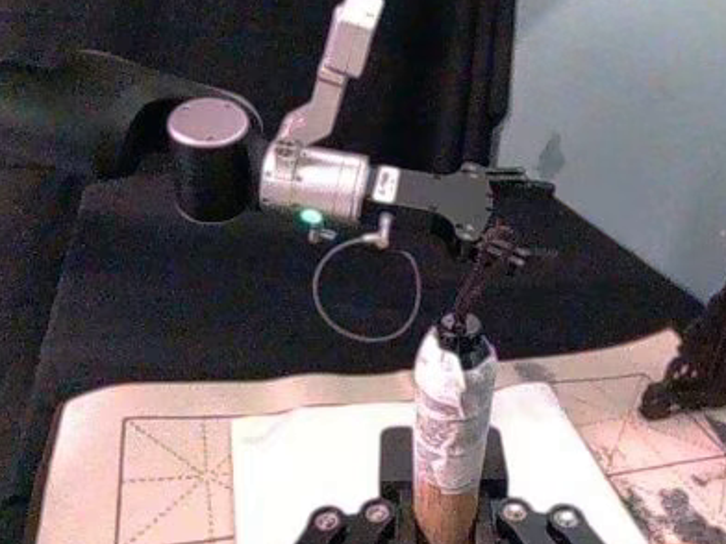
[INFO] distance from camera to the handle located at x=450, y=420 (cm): 12.6
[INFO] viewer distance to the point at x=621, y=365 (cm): 60.4
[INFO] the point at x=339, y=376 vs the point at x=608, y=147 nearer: point at x=339, y=376
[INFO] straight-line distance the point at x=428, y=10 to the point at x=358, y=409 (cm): 75.4
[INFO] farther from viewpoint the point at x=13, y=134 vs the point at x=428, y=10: point at x=428, y=10
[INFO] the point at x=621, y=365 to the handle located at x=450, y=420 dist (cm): 52.1
